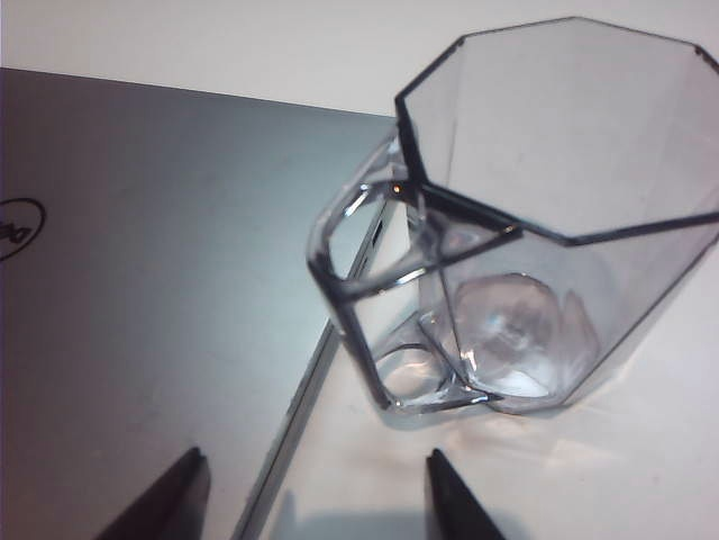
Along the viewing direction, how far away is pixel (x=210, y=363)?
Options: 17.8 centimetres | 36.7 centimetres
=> 17.8 centimetres
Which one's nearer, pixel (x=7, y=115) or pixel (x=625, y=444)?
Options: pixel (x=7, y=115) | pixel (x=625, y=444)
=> pixel (x=625, y=444)
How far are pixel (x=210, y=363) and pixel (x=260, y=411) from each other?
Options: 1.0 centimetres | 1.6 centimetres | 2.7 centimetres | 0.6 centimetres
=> 2.7 centimetres
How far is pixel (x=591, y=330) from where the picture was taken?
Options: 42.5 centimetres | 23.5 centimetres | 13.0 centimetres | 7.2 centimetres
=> 13.0 centimetres
